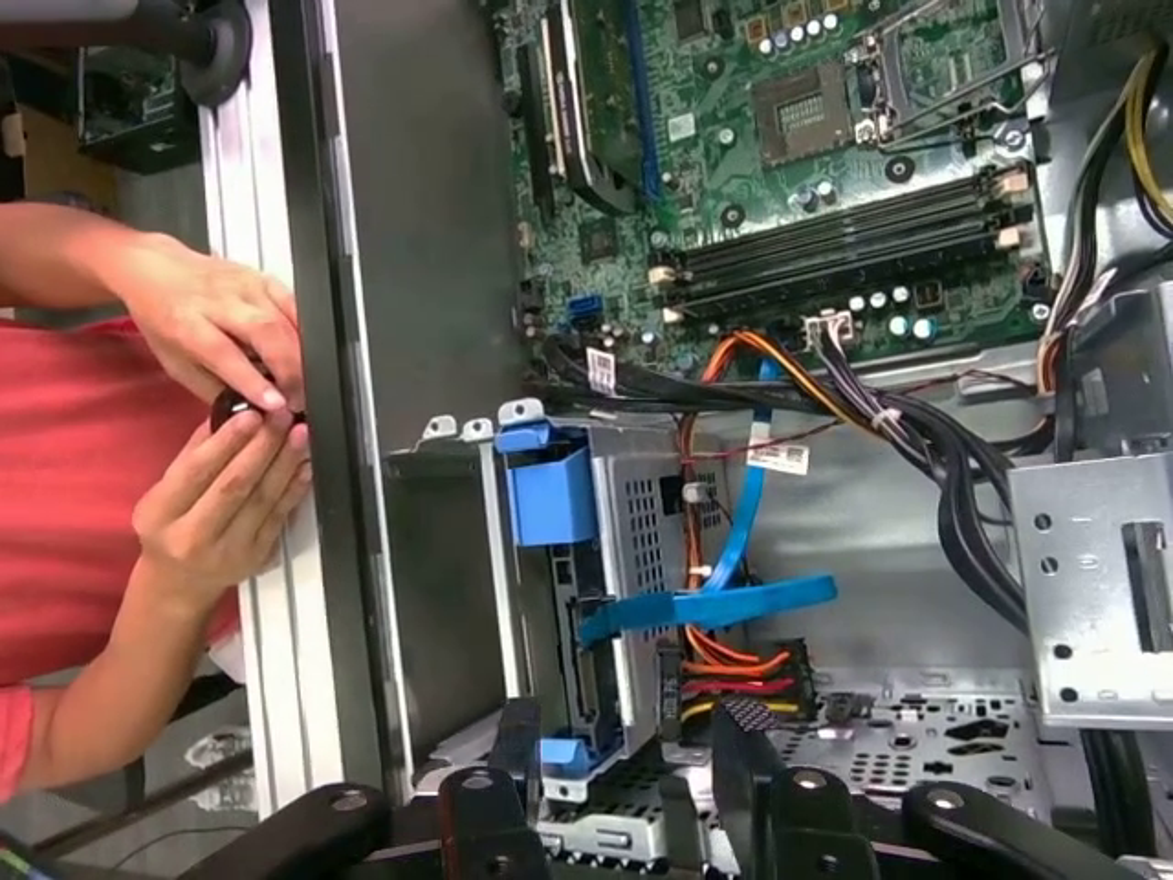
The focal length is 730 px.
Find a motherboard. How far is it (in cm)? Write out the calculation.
Pixel: (776, 169)
Edge pixels: (517, 193), (1033, 159)
Size in pixels = √((1033 - 517)² + (193 - 159)²) = 517 px
Physical size ≈ 24.9 cm
Depth = focal length × physical size / size in pixels = 730 × 24.9 / 517 = 35.2 cm
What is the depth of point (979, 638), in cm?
31.8
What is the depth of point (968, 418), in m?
0.31
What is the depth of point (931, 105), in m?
0.30
